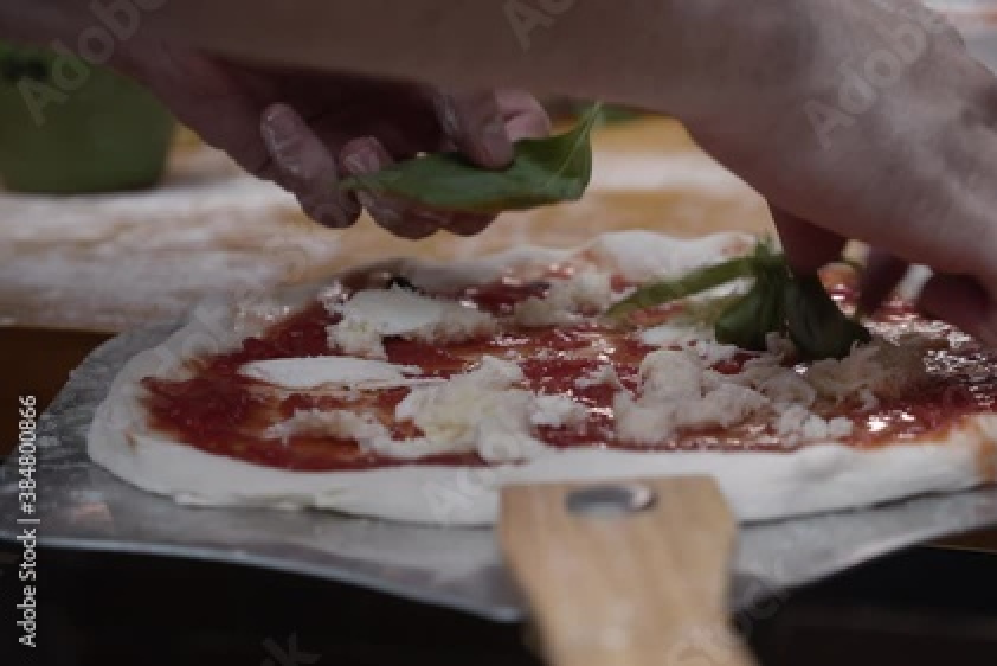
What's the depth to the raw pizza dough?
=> Approximately 62.8 cm
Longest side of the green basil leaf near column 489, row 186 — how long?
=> Approximately 8.0 cm
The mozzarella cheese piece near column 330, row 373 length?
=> Approximately 6.2 cm
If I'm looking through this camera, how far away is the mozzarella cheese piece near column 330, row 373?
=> Approximately 72.5 cm
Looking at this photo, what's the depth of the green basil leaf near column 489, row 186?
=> Approximately 73.5 cm
